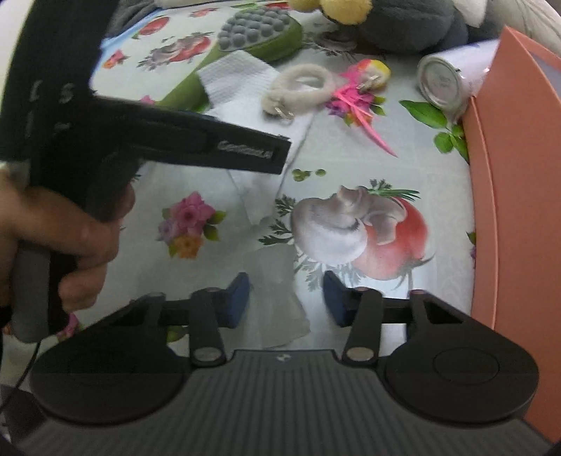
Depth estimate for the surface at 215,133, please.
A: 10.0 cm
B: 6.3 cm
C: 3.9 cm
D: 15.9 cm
A
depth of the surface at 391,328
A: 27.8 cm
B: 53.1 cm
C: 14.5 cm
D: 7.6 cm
C
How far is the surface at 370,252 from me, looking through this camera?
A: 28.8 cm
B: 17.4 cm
B
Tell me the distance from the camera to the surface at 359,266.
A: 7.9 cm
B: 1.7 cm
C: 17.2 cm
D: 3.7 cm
C
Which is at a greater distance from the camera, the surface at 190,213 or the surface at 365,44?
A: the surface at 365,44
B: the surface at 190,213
A
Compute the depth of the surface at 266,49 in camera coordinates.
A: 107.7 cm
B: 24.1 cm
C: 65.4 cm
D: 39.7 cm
B
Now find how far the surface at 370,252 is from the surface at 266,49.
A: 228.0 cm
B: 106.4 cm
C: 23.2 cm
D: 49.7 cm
C
